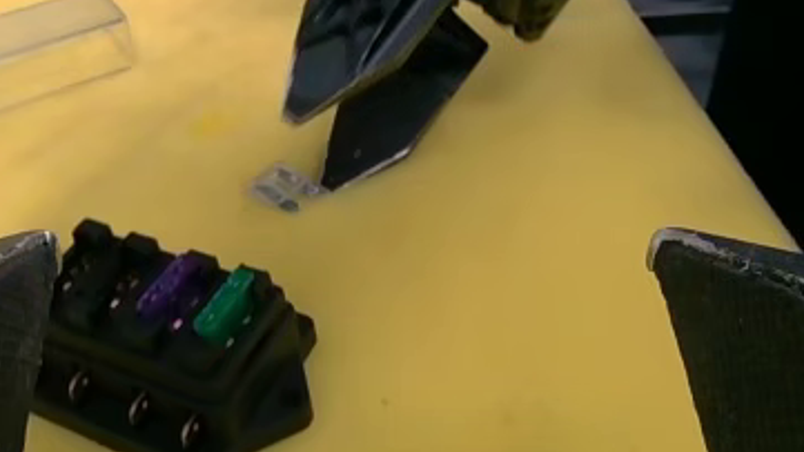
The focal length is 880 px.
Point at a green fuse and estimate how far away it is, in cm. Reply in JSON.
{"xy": [226, 310], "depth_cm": 19.3}
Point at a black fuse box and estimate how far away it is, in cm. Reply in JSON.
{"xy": [172, 359], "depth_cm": 19.3}
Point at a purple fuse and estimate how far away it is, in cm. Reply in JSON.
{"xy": [168, 295], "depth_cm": 20.1}
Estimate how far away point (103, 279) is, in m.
0.212
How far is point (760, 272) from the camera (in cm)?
8.1
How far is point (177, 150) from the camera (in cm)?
30.5
